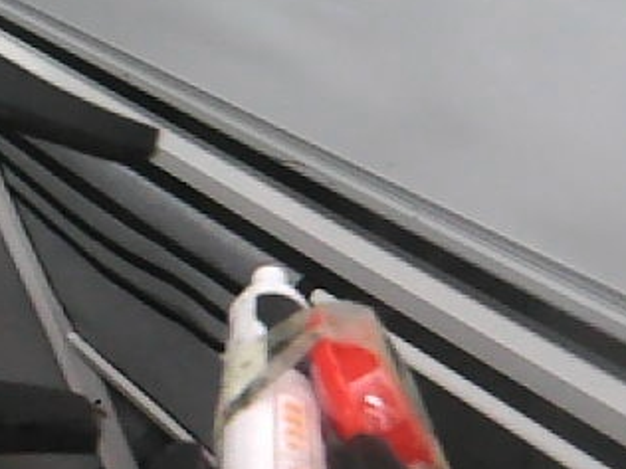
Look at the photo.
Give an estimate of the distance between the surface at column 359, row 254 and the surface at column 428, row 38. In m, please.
Just about 0.140m.

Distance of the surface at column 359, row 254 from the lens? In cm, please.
Around 47.0cm.

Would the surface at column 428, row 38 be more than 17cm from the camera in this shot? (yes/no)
Yes

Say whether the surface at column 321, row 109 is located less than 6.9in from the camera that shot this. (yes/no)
No

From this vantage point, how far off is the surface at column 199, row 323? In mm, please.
The depth is 670mm.

